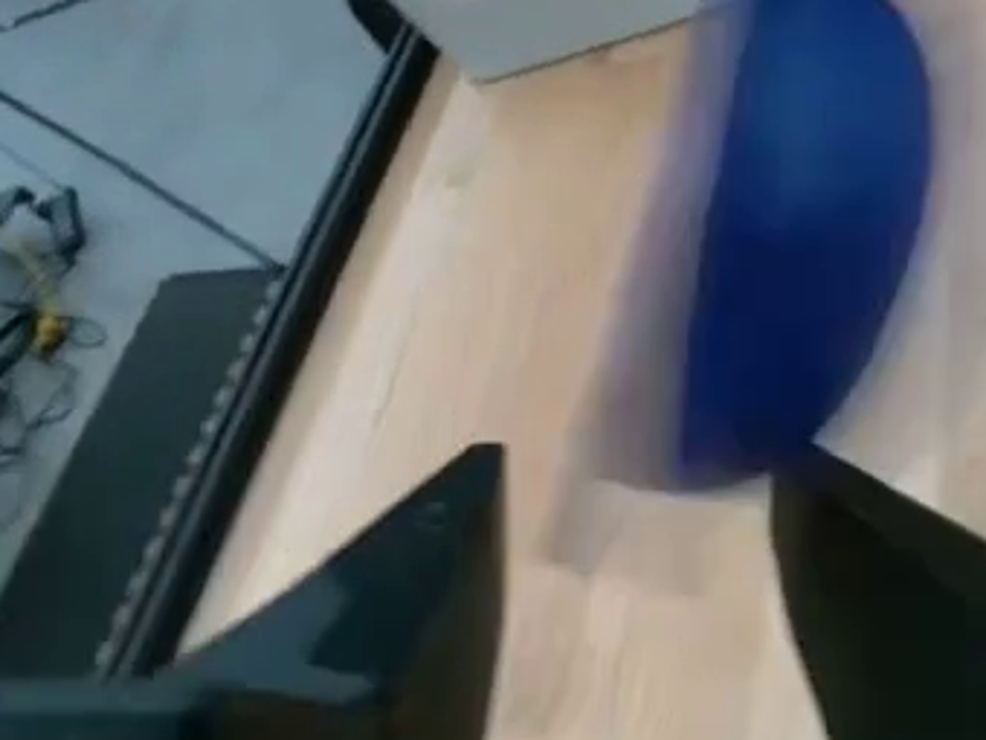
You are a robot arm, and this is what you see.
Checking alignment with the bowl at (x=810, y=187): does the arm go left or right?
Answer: right
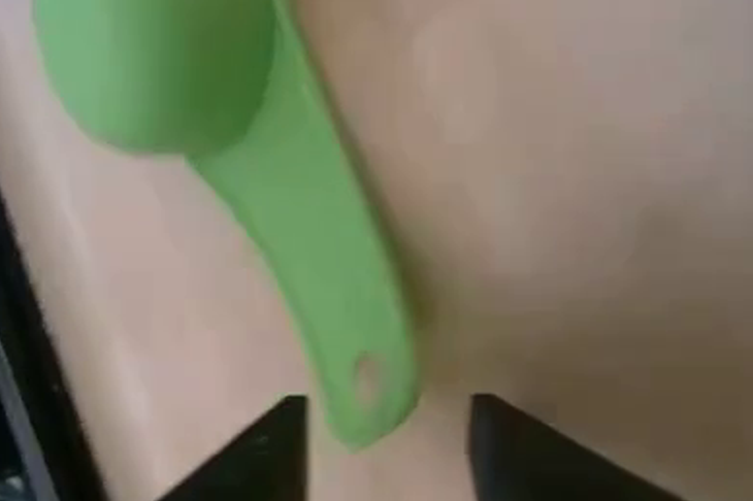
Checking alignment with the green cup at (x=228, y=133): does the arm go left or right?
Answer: left
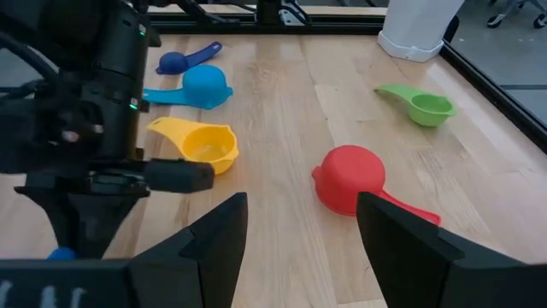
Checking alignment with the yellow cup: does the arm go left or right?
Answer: left
